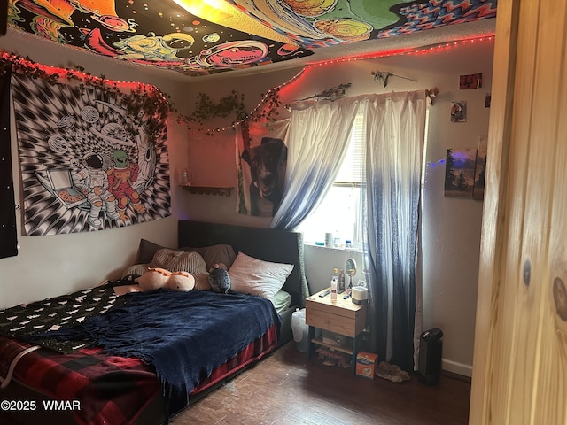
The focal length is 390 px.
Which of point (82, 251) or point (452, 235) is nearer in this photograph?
point (452, 235)

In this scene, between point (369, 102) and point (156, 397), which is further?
point (369, 102)

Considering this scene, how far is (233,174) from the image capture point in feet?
13.8

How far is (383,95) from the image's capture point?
3.12m

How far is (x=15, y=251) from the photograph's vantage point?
3.07 meters

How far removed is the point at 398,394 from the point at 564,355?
260 centimetres

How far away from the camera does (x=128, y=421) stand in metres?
2.18

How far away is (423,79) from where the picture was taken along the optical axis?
3.03 m

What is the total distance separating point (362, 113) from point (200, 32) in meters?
1.46

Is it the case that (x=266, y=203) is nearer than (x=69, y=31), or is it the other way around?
(x=69, y=31)

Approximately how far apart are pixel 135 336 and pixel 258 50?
2.33 m

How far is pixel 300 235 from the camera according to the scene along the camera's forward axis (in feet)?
12.0

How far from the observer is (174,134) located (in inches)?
172

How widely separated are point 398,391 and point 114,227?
293 centimetres

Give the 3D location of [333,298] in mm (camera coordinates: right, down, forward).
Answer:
(417, 720, 3211)

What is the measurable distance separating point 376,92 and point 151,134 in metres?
2.34

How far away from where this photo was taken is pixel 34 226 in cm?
319

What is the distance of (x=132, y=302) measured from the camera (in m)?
3.22

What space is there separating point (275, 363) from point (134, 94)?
2.92 m

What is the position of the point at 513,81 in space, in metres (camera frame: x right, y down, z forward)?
(0.38, -0.22, 0.64)

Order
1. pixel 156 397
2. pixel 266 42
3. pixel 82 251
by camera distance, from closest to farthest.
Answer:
pixel 156 397 < pixel 266 42 < pixel 82 251

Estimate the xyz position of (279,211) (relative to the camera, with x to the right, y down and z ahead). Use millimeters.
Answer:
(-39, -13, 3791)

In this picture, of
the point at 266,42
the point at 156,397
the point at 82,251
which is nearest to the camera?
the point at 156,397
